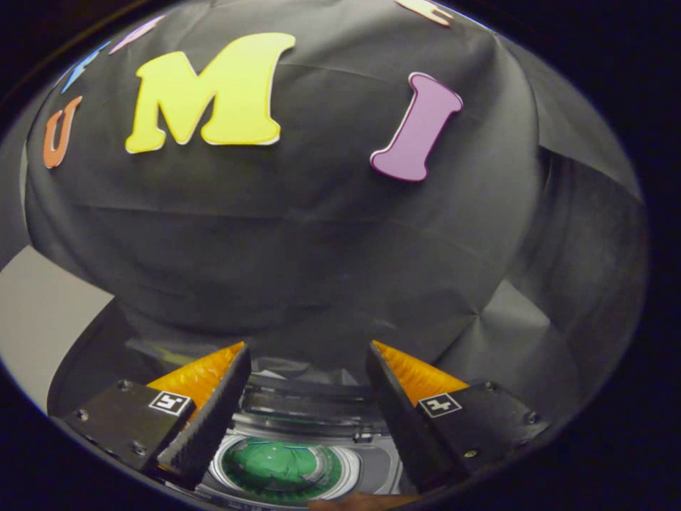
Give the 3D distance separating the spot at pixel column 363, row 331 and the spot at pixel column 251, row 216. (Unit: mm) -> I'd say 507 mm.
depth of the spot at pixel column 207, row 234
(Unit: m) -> Depth: 0.469 m.
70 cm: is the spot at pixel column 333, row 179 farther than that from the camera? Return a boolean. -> false
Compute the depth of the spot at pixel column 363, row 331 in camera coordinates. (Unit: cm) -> The camera is 67.9 cm from the spot at pixel column 363, row 331.
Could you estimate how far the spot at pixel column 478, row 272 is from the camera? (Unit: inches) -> Roughly 19.8 in.
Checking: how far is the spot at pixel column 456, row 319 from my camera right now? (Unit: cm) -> Somewhere near 56.6 cm.
